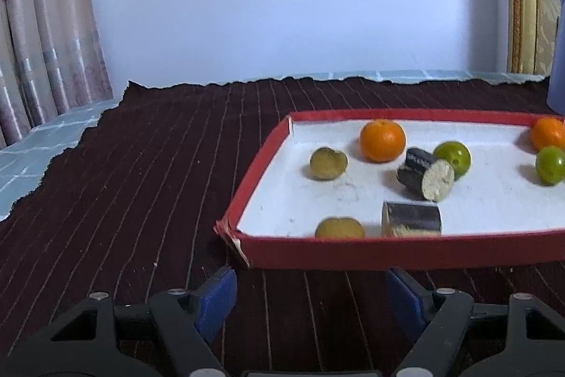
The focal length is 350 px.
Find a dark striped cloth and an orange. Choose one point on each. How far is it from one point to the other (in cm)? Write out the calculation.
Dark striped cloth: pixel (122, 212), depth ≈ 28.0 cm
Orange: pixel (382, 137), depth ≈ 29.9 cm
Difference in the image plane ≈ 23.7 cm
Depth difference = 29.9 - 28.0 = 1.9 cm
Distance = √(difference in the image plane² + depth difference²) = √(23.7² + 1.9²) = 23.8 cm
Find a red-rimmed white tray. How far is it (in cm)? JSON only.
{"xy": [500, 216], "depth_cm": 23.2}
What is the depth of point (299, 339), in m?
0.17
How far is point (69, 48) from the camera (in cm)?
87.8
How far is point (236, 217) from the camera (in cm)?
21.7
